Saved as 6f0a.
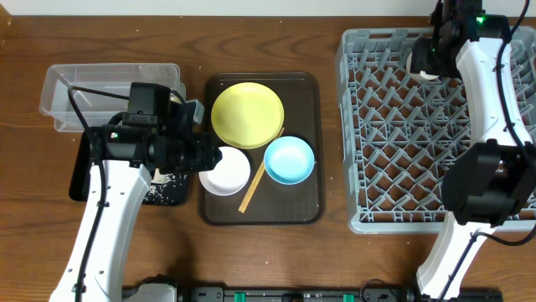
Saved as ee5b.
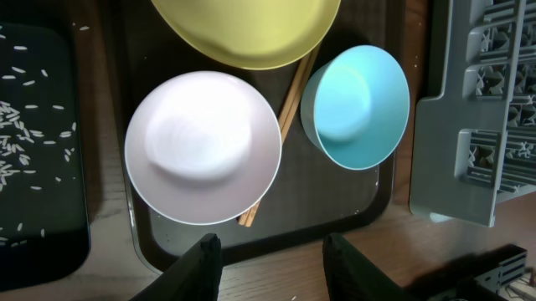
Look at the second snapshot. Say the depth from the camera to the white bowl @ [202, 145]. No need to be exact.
I'd estimate 10 inches.
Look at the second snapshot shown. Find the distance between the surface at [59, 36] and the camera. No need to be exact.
I'd estimate 8 inches.
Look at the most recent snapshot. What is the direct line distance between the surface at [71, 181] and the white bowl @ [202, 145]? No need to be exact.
I'd say 4 inches.
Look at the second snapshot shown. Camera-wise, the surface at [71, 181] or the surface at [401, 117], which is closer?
The surface at [71, 181] is nearer the lens.
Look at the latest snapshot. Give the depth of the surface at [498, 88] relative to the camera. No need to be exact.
Estimated at 11 inches.
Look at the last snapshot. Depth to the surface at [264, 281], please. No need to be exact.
Close to 12 inches.
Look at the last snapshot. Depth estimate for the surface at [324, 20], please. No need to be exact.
Close to 10 inches.
